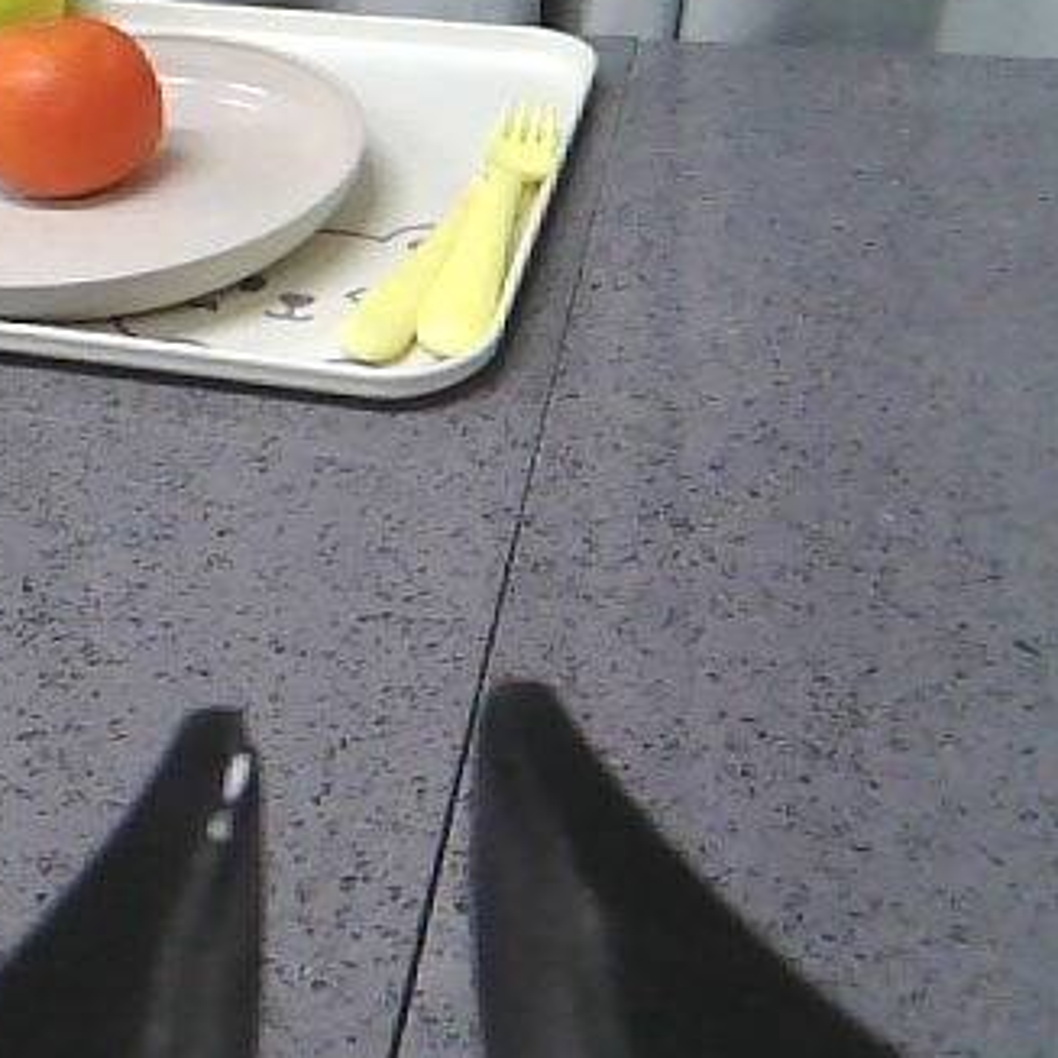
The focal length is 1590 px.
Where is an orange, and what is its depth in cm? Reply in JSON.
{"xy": [59, 95], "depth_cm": 53.3}
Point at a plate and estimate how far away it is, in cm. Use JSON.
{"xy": [260, 150], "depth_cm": 59.0}
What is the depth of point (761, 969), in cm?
7.7
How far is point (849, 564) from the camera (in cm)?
39.9
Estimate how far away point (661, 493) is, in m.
0.42
